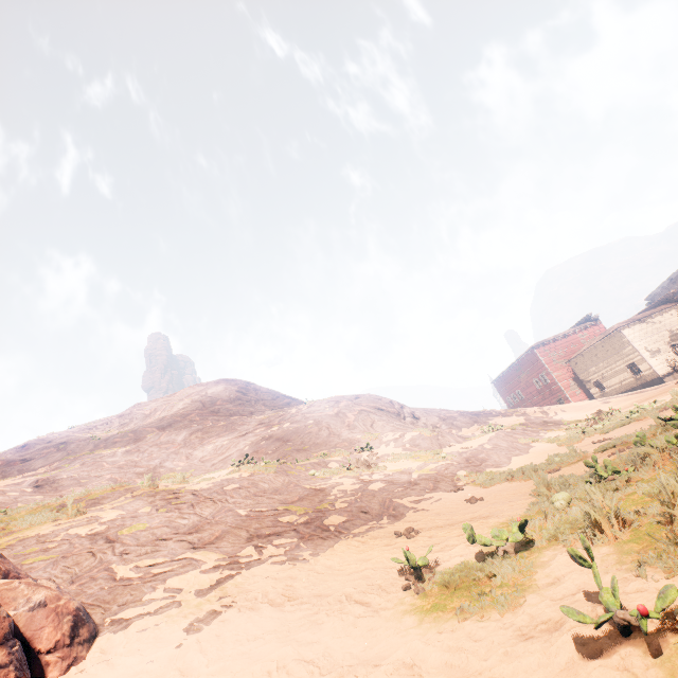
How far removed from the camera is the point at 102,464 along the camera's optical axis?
20.5m

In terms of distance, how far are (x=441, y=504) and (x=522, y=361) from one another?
51.5m

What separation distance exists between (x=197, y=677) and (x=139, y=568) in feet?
11.7

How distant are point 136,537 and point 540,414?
3516 centimetres

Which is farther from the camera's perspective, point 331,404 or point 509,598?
point 331,404

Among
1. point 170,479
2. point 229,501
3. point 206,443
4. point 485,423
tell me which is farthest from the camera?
point 485,423

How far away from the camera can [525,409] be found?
36031mm

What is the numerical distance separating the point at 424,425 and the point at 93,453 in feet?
83.9

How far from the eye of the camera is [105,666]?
150 inches

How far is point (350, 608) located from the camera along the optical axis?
4066mm

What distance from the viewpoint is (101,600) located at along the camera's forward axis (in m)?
5.18

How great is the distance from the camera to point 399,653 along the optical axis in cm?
288

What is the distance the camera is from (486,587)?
11.5 ft

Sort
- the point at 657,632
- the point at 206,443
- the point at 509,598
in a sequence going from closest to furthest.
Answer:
the point at 657,632 → the point at 509,598 → the point at 206,443

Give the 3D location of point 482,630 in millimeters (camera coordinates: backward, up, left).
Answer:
(-2768, -2383, -1172)

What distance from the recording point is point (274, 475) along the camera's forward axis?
11.6 metres

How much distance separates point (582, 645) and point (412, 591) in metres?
2.28

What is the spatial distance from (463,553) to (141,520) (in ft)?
23.4

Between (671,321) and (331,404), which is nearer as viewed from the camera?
(331,404)

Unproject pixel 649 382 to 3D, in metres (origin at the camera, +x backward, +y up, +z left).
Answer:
(-37.31, -4.84, -34.22)

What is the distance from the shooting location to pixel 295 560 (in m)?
6.36

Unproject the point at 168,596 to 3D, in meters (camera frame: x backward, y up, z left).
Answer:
(-5.25, -3.99, 2.63)

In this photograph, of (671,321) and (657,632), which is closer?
(657,632)
